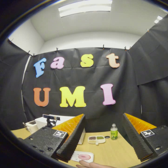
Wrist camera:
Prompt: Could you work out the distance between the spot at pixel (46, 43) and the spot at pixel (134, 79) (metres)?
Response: My estimate is 2.015 meters.

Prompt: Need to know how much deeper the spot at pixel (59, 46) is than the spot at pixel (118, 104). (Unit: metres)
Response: 0.420 meters, approximately.

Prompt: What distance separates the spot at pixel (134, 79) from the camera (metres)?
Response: Estimated at 0.868 meters.

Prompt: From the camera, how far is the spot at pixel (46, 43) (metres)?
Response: It's roughly 1.375 meters from the lens.

